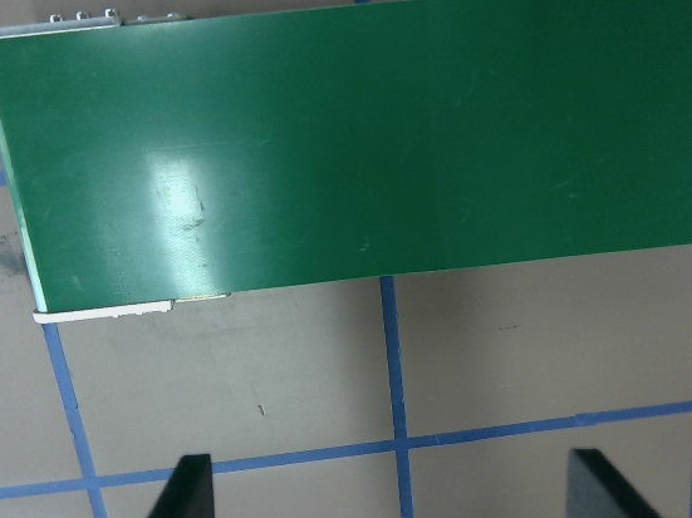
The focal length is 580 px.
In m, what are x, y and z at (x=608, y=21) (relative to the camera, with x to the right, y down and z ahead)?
(0.144, -0.130, 0.316)

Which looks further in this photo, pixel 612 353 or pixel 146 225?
pixel 612 353

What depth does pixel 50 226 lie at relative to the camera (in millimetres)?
324

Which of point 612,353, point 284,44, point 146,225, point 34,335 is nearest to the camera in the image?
point 284,44

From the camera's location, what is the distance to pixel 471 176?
331mm

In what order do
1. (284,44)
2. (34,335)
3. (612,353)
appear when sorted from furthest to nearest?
(612,353)
(34,335)
(284,44)

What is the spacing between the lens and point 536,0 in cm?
31.0

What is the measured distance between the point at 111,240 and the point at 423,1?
0.216 metres

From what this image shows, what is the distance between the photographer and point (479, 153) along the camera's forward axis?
0.328m

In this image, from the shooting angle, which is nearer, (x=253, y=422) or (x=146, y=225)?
(x=146, y=225)

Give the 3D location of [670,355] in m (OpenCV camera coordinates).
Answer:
(0.248, 0.074, 0.445)

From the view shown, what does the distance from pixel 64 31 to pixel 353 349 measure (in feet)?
0.895

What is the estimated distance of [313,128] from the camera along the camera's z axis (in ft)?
1.050

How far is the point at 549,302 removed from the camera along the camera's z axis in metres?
0.428

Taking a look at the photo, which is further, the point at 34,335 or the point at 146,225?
the point at 34,335

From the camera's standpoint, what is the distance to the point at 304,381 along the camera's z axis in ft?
1.427

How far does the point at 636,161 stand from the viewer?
33.5 centimetres

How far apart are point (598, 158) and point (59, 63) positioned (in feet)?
0.984

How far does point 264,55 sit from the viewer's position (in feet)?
1.012

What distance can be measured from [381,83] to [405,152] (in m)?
0.040

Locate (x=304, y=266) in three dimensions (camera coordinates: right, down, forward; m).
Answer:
(-0.024, 0.004, 0.337)

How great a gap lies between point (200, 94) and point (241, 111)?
0.023m

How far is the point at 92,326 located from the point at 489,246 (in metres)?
0.280
